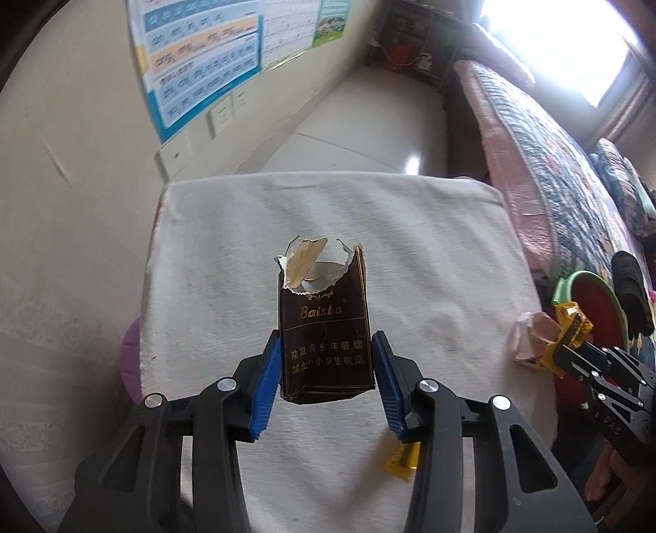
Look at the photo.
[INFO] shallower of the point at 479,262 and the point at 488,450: the point at 488,450
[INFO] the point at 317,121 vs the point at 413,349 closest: the point at 413,349
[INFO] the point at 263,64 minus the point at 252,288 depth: 11.1 in
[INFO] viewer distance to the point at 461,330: 10.2 in
